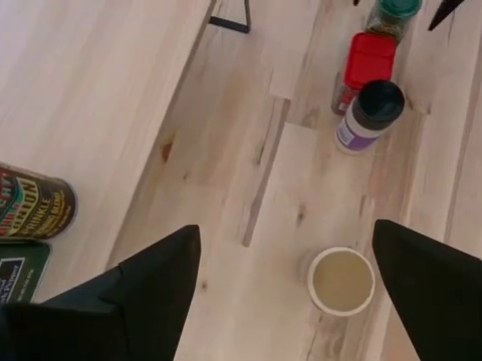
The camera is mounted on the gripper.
1. Would a move to the left bring the gripper in line with the green-lidded jar at (391, 15)? Yes or no?
no
2. From the fingertips, how far forward (along the gripper axis) is the green-lidded jar at (391, 15)?
27.3 centimetres
3. How much should the hand move up or down, in its own frame, to line up with the green-lidded jar at (391, 15)?
10.5 centimetres up
